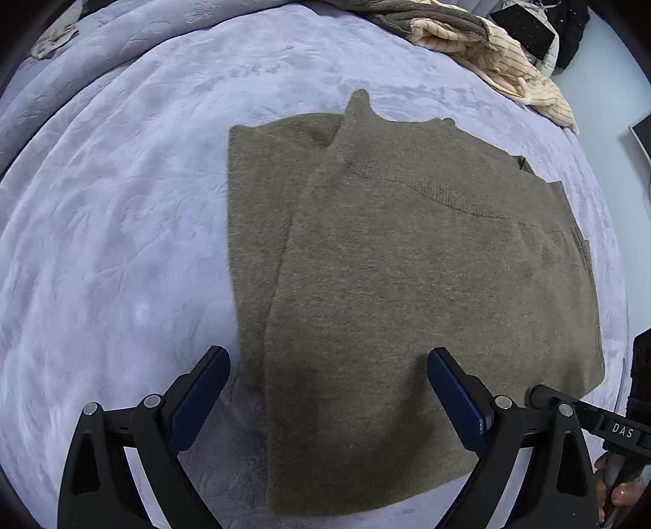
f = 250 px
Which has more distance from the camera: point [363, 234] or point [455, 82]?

point [455, 82]

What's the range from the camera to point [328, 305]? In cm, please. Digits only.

12.9

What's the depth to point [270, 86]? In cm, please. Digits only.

16.3

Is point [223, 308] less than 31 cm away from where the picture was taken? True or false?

true

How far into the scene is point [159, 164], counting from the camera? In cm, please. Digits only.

13.0

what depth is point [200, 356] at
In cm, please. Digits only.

11.5

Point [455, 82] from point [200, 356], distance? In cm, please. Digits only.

39.5

